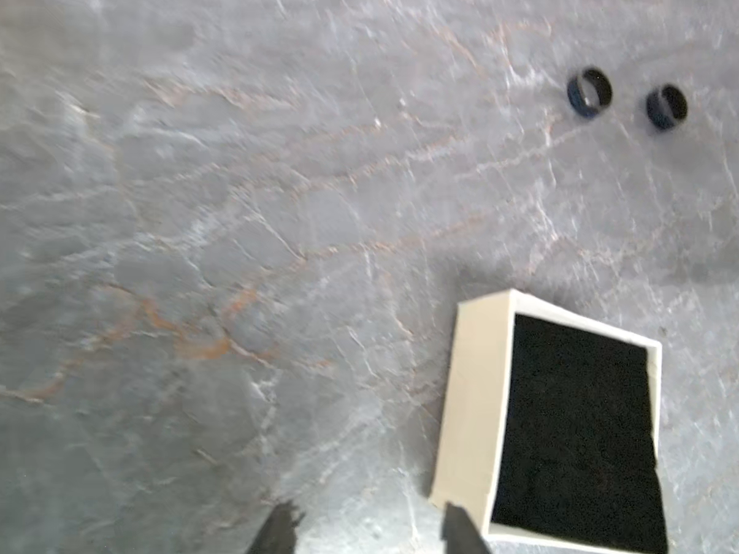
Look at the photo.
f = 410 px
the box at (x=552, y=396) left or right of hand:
right
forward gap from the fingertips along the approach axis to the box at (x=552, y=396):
2 inches
